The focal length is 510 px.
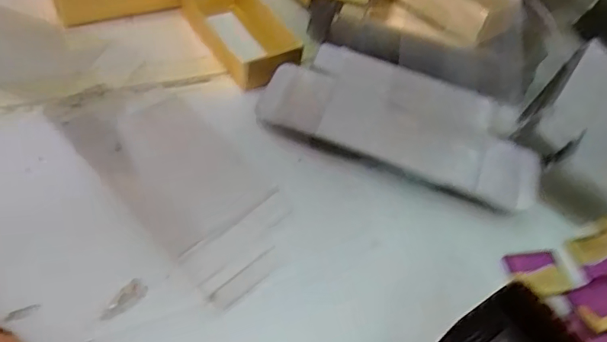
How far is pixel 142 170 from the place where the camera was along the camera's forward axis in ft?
1.173

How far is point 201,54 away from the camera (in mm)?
439

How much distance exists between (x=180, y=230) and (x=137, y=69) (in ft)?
0.519

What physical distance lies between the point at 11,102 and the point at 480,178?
34.6 cm

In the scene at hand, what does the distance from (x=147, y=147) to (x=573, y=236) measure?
315mm

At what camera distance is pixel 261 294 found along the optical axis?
315 millimetres

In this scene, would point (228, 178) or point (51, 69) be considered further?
point (51, 69)

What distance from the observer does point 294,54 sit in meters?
0.415

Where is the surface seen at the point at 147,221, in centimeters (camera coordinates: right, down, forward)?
(-10.2, 3.3, 33.6)

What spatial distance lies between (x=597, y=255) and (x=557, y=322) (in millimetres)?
171

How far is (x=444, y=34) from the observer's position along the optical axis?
410mm

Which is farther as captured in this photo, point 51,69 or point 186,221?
point 51,69

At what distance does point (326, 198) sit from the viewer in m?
0.356

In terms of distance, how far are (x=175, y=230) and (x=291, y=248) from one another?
3.01 inches

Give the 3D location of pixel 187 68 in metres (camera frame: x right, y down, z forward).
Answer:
(-0.096, -0.085, 0.427)

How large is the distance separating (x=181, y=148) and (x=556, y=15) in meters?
0.349

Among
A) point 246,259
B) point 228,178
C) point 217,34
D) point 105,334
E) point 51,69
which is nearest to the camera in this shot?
point 105,334

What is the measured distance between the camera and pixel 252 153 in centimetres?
37.4

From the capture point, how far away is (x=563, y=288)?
0.344 meters

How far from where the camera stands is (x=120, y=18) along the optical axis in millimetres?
456

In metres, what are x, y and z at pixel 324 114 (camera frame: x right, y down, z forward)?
(0.015, -0.040, 0.370)

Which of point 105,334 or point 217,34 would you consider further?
point 217,34

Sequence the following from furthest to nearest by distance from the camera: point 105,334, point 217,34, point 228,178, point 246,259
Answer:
point 217,34, point 228,178, point 246,259, point 105,334
